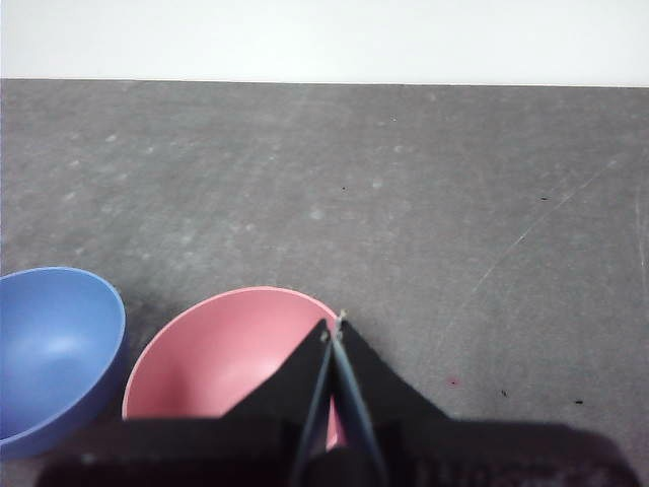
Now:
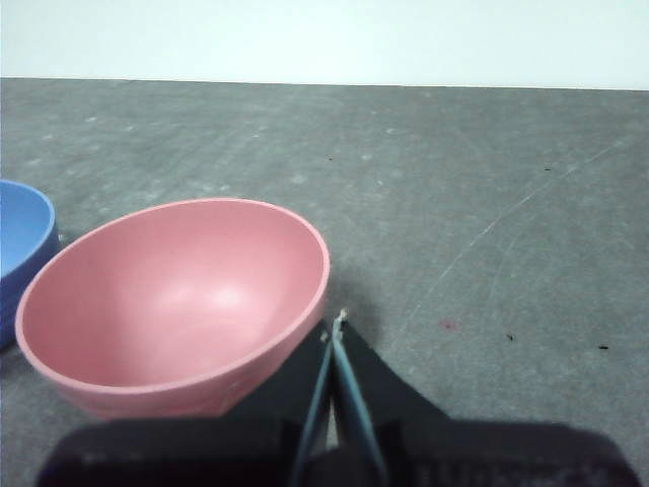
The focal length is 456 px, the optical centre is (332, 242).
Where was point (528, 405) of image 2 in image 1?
hidden
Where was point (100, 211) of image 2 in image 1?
[144, 258]
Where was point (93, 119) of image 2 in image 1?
[113, 138]
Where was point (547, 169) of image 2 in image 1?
[543, 199]
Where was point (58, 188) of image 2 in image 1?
[99, 230]
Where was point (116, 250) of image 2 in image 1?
[180, 338]
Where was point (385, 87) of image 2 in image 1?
[391, 87]
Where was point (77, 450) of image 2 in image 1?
on the gripper
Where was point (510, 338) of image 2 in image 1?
[504, 394]
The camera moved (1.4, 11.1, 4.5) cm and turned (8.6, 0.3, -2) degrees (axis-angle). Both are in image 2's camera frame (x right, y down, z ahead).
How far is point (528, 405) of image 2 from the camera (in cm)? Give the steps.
In image 1: hidden, so can't triangulate
Depth by eye ≈ 24.5 cm
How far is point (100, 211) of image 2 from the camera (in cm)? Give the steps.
In image 1: (144, 258)
Lens distortion: small
Without the rotation = (144, 258) rotated by (-8.6, -0.3, 2) degrees = (137, 321)
Disparity in y = 321 - 211 = 110 px
Pixels from centre = 321 - 242 = 79 px
Depth = (focal length × move down - pixels from centre × move ahead) / disparity = (456 × 11.1 - 79 × 4.5) / 110 = (5061.6 - 355.5) / 110 = 4706.1 / 110 = 42.8 cm
